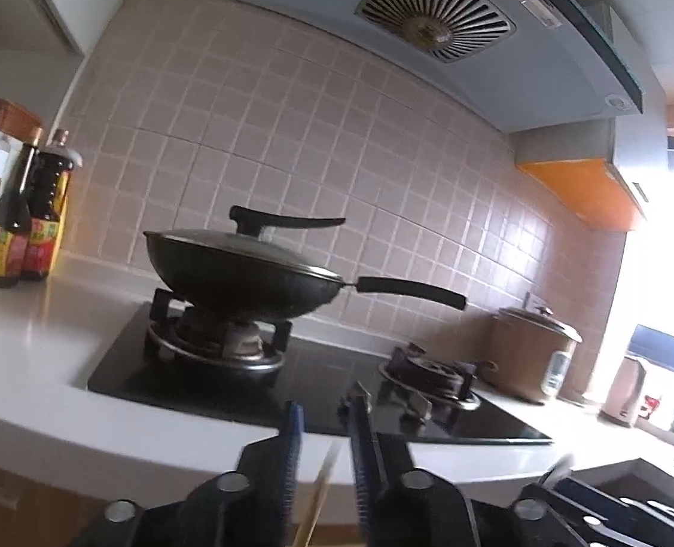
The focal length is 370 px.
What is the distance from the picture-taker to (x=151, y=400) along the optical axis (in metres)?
0.30

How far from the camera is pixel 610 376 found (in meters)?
1.13

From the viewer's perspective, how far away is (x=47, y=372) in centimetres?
26.6

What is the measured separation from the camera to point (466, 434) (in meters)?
0.48

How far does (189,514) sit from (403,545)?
0.149 feet

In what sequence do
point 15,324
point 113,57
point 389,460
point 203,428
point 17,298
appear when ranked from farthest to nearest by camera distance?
point 113,57, point 17,298, point 15,324, point 203,428, point 389,460

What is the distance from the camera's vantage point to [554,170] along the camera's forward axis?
98.2 centimetres

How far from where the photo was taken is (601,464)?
486 mm

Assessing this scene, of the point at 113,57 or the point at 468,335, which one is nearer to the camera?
the point at 113,57

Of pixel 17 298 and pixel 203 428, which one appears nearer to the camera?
pixel 203 428

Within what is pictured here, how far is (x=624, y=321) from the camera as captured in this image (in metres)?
1.14

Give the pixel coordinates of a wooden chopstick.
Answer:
(314,510)

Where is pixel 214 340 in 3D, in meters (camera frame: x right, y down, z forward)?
(-0.173, 0.092, 0.492)

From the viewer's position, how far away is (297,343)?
0.73 m

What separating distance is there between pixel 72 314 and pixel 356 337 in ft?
2.14

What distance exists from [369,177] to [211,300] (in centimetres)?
57.7

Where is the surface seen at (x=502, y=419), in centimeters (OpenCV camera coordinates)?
(31.3, 26.5, 60.0)

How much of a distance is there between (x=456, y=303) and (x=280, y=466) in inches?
19.88
